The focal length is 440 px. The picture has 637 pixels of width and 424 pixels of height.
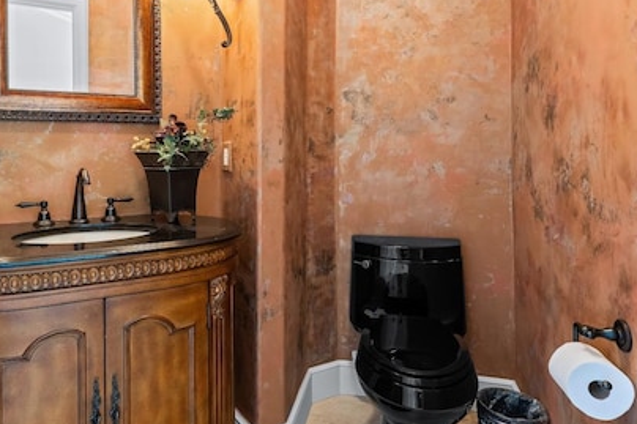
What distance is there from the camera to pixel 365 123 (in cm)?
230

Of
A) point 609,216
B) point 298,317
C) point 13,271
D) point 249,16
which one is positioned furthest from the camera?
point 298,317

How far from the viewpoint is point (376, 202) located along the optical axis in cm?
235

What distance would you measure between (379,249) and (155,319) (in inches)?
46.6

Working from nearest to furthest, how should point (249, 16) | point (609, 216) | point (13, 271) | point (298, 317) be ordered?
1. point (13, 271)
2. point (609, 216)
3. point (249, 16)
4. point (298, 317)

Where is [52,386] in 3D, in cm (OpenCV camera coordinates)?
(-76, 50, 120)

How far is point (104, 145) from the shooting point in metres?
1.73

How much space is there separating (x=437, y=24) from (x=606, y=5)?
37.7 inches

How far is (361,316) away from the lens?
90.0 inches

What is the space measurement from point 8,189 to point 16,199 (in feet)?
0.15

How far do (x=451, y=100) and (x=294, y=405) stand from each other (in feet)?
5.38

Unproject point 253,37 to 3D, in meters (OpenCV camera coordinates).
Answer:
(-0.27, -0.72, 1.72)

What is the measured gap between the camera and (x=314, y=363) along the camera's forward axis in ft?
7.79

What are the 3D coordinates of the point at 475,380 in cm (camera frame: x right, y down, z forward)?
(53, 58, 171)

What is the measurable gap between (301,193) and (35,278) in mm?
1249

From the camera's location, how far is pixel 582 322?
1.62 metres

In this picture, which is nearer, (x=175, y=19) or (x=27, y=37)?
(x=27, y=37)

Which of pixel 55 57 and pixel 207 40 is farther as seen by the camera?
pixel 207 40

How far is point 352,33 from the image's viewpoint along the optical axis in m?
2.25

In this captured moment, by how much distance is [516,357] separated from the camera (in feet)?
7.79

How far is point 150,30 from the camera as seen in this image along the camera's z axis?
1.76 m

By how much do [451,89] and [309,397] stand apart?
5.55 ft

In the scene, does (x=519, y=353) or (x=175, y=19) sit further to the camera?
(x=519, y=353)
